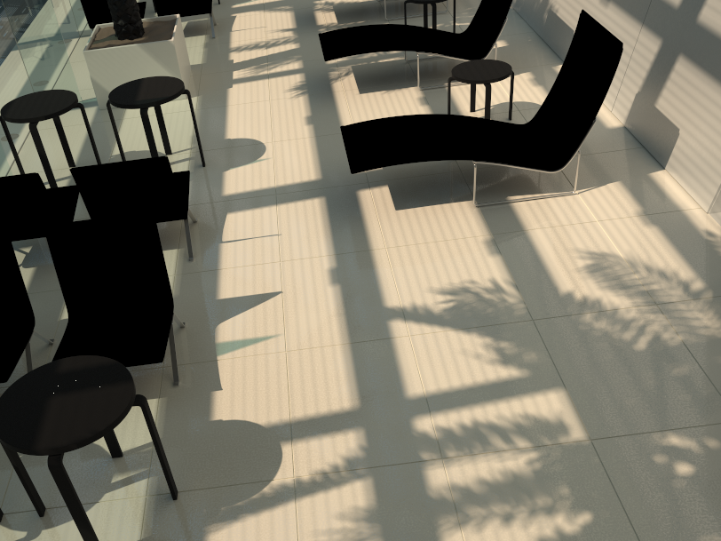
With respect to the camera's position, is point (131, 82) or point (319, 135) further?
point (319, 135)

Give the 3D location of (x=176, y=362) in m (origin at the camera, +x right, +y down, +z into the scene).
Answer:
(-1.19, 0.59, 4.91)

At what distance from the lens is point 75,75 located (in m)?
10.2

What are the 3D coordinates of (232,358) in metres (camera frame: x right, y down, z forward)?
(-0.85, 0.58, 5.07)

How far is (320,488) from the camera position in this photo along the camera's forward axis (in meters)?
4.05

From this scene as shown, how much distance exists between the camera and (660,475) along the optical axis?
3.97m

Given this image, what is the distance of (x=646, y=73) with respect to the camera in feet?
23.9

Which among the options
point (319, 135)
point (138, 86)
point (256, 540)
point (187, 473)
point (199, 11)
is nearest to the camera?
point (256, 540)

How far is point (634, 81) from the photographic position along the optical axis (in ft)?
24.5

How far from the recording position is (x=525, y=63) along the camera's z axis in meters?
9.18

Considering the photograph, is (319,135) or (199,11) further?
(199,11)

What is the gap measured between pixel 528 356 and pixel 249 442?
5.97ft

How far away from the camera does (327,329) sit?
526 cm

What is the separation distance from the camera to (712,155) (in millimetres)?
6164

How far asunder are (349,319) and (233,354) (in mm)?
828

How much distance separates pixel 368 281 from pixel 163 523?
246cm

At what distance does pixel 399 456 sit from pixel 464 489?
0.43 metres

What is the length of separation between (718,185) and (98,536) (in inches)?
197

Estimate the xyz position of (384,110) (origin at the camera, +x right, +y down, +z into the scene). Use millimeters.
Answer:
(245, -1622, 8380)

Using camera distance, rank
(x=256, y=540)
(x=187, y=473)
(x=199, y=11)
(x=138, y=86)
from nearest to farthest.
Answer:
(x=256, y=540) → (x=187, y=473) → (x=138, y=86) → (x=199, y=11)

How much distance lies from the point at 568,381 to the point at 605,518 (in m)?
1.04

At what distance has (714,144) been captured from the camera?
243 inches

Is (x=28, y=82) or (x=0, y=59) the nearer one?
(x=0, y=59)
